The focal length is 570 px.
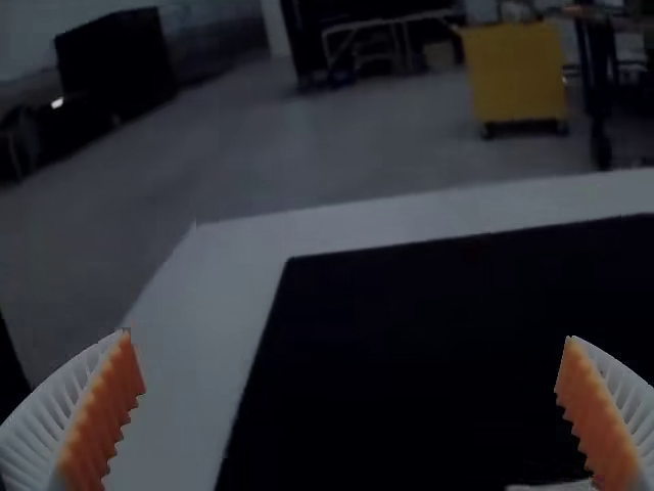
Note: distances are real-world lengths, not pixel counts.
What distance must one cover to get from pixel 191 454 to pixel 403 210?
63.4 centimetres

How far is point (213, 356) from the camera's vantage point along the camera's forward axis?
0.70m

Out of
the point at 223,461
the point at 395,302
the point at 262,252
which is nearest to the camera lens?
the point at 223,461

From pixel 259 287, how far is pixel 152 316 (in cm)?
17.5

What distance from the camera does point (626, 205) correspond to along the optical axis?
888 mm

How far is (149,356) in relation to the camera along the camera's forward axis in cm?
72.1

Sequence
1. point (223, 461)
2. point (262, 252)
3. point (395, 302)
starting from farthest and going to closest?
1. point (262, 252)
2. point (395, 302)
3. point (223, 461)

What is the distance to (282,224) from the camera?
106.9 cm

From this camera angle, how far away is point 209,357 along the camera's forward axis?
698mm

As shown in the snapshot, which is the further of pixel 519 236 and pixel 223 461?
pixel 519 236

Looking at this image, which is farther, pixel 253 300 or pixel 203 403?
pixel 253 300

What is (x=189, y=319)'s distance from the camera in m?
0.80

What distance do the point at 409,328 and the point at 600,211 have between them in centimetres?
44.9

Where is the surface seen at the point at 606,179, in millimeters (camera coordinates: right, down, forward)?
(504, -151, 1009)

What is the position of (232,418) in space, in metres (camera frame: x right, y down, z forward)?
(-0.131, 0.177, 0.581)

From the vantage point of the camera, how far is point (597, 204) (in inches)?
36.01

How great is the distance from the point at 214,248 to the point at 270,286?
231mm

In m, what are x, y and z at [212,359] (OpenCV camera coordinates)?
(-0.180, 0.132, 0.694)

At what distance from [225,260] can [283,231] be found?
5.02 inches

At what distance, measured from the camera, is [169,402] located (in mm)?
621

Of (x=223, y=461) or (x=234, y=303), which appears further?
(x=234, y=303)

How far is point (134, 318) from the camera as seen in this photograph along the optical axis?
2.711ft

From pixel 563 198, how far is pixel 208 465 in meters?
0.76
